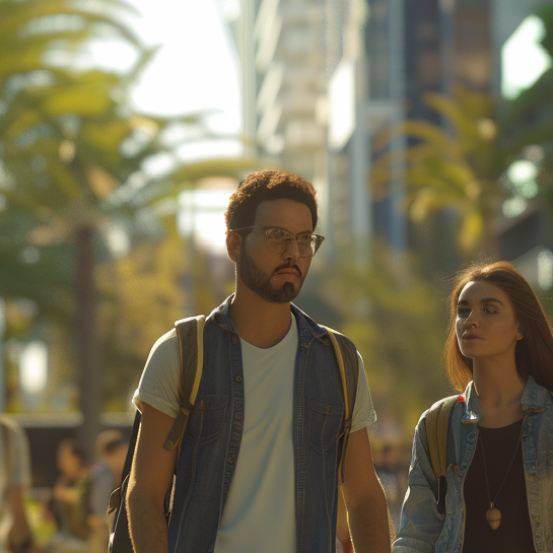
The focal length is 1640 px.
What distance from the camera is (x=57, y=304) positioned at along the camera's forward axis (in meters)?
54.1

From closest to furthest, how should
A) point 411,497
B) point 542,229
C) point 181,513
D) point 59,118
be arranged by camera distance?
1. point 181,513
2. point 411,497
3. point 59,118
4. point 542,229

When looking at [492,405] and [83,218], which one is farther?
[83,218]

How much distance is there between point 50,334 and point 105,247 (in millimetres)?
4114

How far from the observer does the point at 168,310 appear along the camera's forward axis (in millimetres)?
63834

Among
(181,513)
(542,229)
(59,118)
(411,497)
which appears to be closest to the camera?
(181,513)

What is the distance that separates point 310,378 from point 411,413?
2362 inches

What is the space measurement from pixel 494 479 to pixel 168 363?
107cm

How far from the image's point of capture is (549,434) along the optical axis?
179 inches

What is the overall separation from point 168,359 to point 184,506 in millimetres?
357

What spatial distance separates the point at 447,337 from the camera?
5.07 metres

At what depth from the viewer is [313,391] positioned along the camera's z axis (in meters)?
4.09

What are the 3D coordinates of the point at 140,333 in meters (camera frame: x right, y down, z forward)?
(-5.25, 2.20, 63.84)

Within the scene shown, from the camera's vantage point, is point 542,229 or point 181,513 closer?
point 181,513

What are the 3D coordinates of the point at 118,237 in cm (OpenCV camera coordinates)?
(-644, -157, 6749)

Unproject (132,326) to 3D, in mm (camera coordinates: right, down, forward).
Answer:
(-5575, 1933, 63994)

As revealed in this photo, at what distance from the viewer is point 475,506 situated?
4.51m

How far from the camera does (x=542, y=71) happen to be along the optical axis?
44.4 metres

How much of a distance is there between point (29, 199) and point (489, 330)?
2920cm

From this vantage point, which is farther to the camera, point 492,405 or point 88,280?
point 88,280

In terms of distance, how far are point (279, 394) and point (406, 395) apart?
199ft

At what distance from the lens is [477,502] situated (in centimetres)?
451

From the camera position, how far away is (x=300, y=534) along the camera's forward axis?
3960 mm
